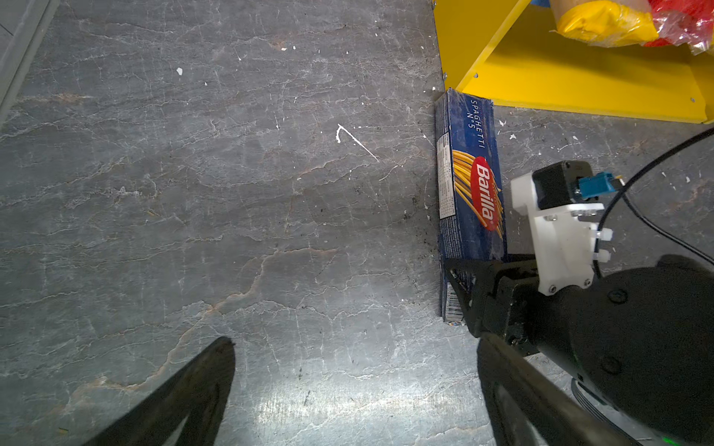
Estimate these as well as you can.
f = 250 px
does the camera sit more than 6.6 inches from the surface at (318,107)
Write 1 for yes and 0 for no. 1
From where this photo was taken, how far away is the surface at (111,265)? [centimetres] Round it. 24 centimetres
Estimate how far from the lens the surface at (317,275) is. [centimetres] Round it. 27 centimetres
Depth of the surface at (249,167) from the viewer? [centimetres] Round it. 29 centimetres
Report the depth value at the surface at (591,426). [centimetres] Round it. 6 centimetres
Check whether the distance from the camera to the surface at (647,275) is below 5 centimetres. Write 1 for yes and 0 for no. 0
